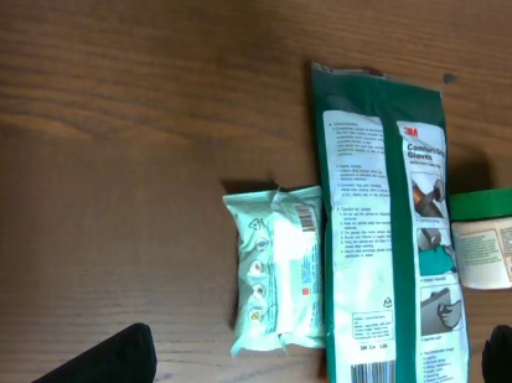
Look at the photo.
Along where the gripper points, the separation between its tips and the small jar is 0.217 m.
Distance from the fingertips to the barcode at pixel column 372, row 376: 0.223 m.
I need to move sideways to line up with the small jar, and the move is 0.142 m to the right.
